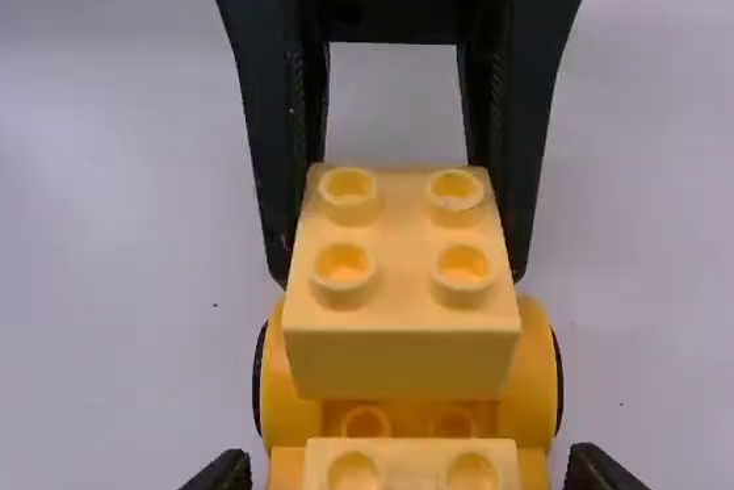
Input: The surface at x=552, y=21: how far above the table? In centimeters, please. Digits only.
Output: 7.9
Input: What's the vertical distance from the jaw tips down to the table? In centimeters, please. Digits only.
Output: 1.8
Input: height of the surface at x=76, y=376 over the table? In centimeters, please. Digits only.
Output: 0.0
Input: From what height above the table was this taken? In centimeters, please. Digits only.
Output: 11.3
